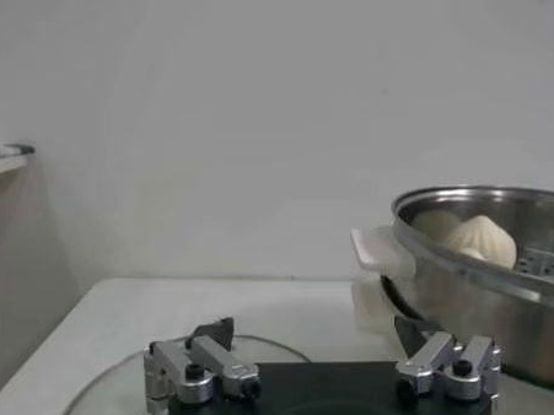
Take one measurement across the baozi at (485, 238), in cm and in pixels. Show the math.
Actual size ~ 6.7 cm
Opposite edges: (455, 228), (517, 249)
Size in pixels = sqrt((517 - 455)**2 + (249 - 228)**2) = 65 px
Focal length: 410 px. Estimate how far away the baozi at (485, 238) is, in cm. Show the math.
Distance from the camera = focal length * actual size / size in pixels = 410 * 6.7 / 65 = 42.3 cm
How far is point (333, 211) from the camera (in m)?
0.693
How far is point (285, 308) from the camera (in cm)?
62.9
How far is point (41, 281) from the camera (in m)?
0.716
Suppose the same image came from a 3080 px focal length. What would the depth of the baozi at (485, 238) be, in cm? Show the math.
Distance from the camera = focal length * actual size / size in pixels = 3080 * 6.7 / 65 = 317.5 cm
